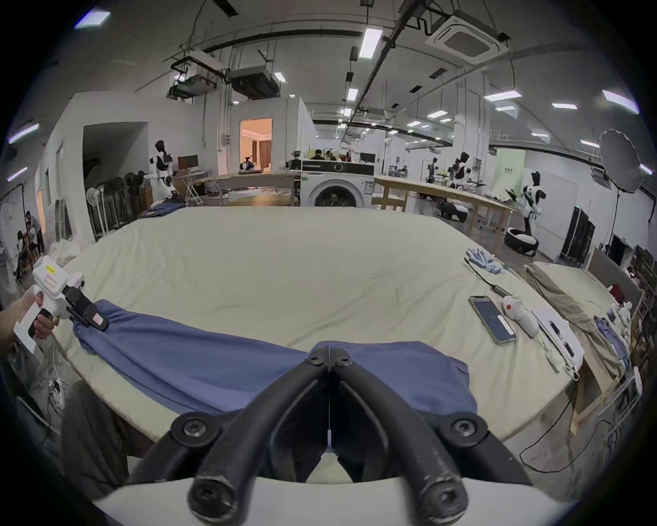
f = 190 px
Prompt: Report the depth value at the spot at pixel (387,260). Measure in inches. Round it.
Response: Roughly 21 in.

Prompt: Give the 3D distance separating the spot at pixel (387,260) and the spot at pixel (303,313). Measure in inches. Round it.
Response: Approximately 12 in.

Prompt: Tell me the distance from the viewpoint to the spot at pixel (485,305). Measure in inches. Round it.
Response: Around 14 in.

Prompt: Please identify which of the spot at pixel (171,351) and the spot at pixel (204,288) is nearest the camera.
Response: The spot at pixel (171,351) is nearer.

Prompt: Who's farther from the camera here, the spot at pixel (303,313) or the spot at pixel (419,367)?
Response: That would be the spot at pixel (303,313).

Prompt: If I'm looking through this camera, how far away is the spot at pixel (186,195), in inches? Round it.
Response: 143 in or so.

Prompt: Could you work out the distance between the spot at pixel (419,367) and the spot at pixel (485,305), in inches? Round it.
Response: Roughly 11 in.

